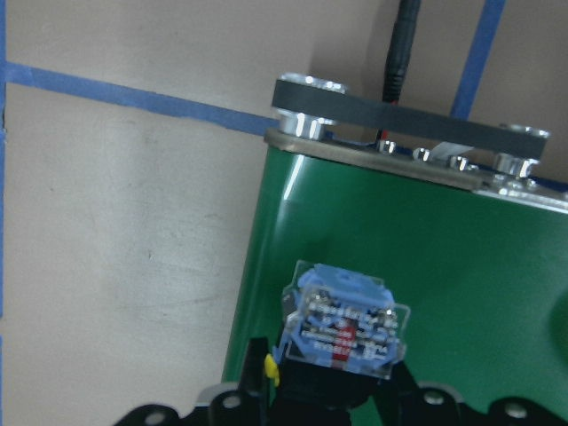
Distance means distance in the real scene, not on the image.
| dist the spot at column 125, row 103 to the spot at column 428, row 201 | 0.159 metres. |
| the spot at column 175, row 187 distance from lens | 0.228 metres. |
| shallower of the spot at column 125, row 103 and the spot at column 287, row 160 | The spot at column 287, row 160. |
| camera range to the spot at column 428, row 201 | 0.156 metres. |
| camera depth of the spot at column 494, row 228 | 0.160 metres. |
| the spot at column 175, row 187 to the spot at column 81, row 160 dist | 0.052 metres. |
